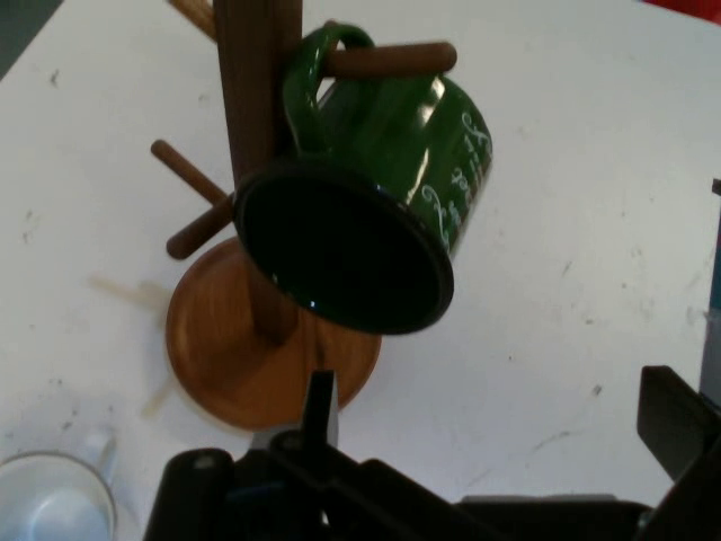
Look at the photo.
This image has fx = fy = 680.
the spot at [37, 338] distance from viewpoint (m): 0.48
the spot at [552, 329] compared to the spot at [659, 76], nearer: spot at [552, 329]
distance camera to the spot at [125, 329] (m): 0.48
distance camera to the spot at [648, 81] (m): 0.62
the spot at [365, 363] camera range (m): 0.48
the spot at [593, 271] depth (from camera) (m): 0.53
